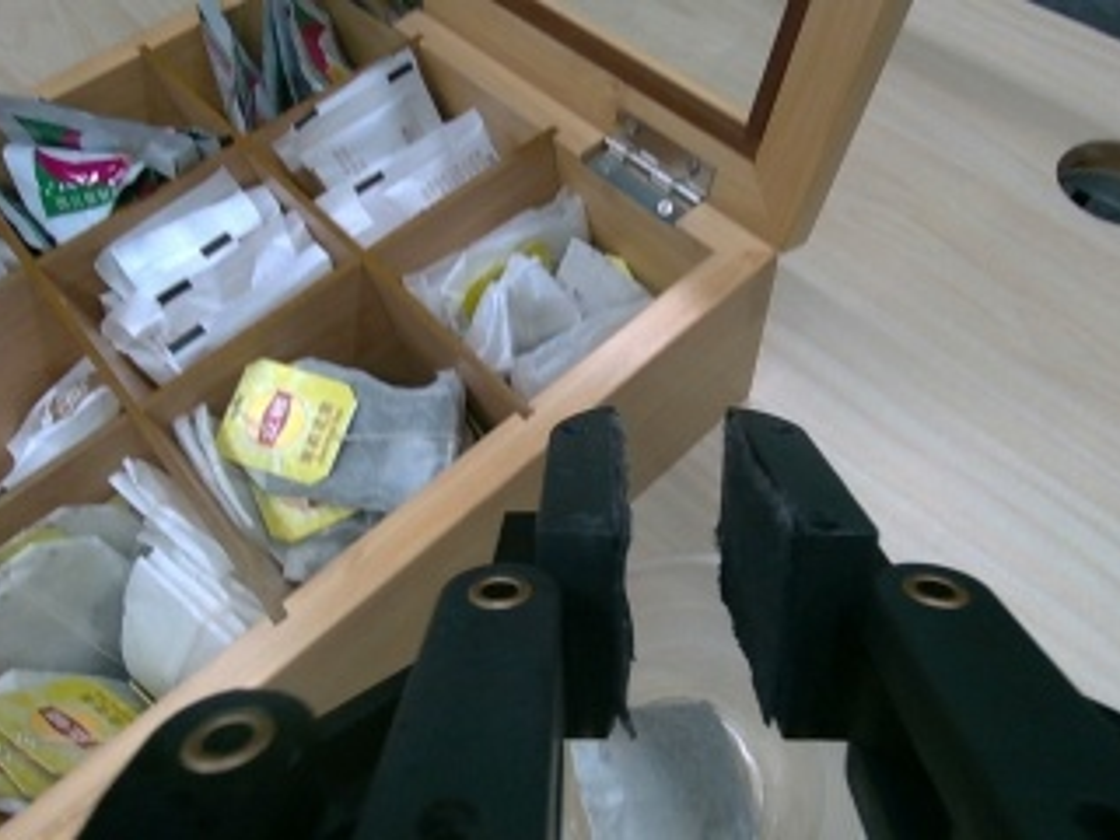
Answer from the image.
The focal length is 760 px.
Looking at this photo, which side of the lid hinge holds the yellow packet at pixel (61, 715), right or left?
left
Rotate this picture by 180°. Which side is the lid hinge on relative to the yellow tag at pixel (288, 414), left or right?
left
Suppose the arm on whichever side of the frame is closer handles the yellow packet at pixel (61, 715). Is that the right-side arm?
no
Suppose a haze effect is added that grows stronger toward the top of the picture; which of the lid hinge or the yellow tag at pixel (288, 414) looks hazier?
the lid hinge
